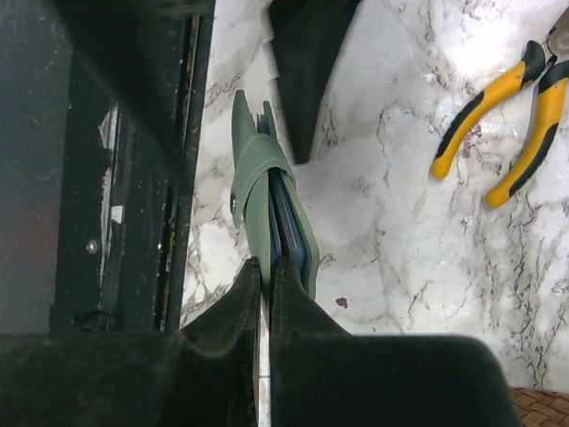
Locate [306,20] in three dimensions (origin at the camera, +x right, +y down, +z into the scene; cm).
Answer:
(0.8, -7.1, 13.6)

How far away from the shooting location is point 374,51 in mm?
265

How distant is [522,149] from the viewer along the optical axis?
9.24 inches

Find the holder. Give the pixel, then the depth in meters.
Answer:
[260,189], 0.148 meters

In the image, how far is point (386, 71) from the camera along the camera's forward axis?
0.262 metres

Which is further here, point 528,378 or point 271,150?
point 528,378

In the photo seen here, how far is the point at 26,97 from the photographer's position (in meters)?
0.382

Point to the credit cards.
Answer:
(287,222)

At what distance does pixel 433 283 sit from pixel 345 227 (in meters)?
0.073

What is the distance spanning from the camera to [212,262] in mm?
316

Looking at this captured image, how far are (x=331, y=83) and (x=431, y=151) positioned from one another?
0.290 ft

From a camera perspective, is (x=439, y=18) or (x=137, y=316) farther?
(x=137, y=316)

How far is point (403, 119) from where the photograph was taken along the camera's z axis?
10.21 inches

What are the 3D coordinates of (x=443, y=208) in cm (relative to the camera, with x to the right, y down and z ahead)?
(10.9, -0.4, 25.2)

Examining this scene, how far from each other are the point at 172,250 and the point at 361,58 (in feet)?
0.735

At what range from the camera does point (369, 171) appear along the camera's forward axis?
26.9cm

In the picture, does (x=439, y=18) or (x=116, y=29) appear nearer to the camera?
(x=116, y=29)

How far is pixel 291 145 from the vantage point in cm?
18.5

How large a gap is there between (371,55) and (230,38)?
0.116 m
